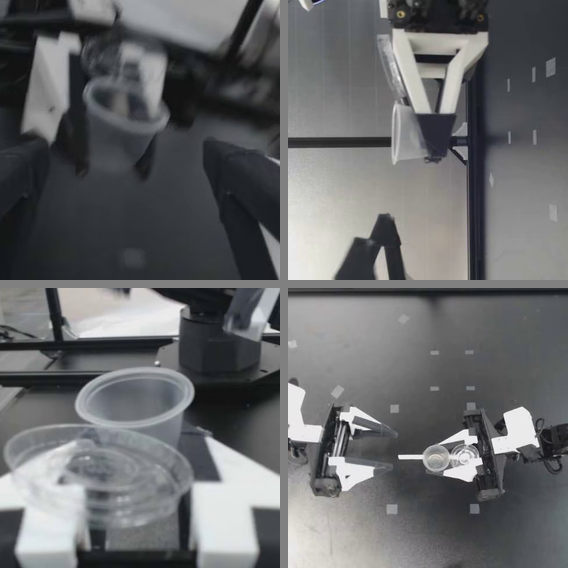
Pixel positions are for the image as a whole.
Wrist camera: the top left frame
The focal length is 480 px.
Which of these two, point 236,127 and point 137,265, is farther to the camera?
point 236,127

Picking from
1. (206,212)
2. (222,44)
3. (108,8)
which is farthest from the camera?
(222,44)

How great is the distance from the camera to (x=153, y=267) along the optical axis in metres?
0.398

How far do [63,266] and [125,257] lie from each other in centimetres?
5.4

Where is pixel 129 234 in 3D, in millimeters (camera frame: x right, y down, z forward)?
(-9, 83, 420)

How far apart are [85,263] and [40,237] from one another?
42 mm

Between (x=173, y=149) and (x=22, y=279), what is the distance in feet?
0.830

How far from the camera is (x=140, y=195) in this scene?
0.467 m

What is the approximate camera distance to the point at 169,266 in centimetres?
40.3

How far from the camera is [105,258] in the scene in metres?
0.391

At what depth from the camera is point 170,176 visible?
507 mm

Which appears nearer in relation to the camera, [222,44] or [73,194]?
[73,194]

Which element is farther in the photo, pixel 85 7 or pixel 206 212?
pixel 206 212

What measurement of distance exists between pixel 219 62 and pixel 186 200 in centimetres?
37.8

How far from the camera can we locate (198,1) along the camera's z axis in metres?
0.855

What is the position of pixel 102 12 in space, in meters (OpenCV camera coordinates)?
(-0.026, -0.089, 0.331)

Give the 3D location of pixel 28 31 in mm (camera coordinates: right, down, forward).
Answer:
(-71, -69, 301)

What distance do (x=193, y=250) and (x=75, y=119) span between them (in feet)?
0.729

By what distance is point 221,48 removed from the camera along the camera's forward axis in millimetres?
821

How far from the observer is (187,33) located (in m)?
0.859

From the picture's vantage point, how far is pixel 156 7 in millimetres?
866

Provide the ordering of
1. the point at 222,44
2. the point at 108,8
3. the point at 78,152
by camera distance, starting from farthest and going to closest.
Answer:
the point at 222,44, the point at 108,8, the point at 78,152
